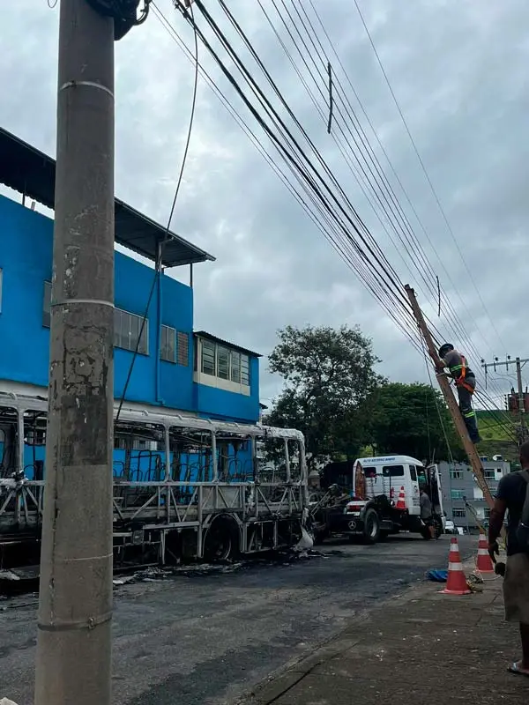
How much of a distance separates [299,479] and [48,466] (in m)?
13.5

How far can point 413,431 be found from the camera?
4444cm

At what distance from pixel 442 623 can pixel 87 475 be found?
5.69 meters

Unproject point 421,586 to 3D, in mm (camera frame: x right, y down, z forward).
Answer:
(2407, 3580, 10414)

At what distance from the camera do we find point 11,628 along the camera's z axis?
747 centimetres

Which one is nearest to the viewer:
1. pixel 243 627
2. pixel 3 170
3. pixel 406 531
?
pixel 243 627

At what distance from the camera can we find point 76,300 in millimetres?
3012

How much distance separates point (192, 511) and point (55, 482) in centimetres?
1033

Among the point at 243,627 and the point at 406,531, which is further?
the point at 406,531

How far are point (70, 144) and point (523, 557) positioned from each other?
4536mm

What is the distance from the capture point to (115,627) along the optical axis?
7.52m

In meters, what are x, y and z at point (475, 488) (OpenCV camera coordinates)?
(8.74, 5.64, 28.17)

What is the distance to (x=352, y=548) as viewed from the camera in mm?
17812

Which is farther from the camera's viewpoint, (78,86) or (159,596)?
(159,596)

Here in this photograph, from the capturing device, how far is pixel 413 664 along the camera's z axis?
5.64m

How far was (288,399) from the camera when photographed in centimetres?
2945

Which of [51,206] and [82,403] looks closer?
[82,403]

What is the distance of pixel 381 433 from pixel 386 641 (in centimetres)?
3933

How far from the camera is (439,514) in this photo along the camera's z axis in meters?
22.8

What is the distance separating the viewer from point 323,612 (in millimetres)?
8609

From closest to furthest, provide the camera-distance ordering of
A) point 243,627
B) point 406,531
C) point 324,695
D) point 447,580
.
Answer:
point 324,695 < point 243,627 < point 447,580 < point 406,531

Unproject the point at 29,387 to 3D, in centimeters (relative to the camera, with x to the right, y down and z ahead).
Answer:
(-587, 87, 1700)

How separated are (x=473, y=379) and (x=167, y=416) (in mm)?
5537
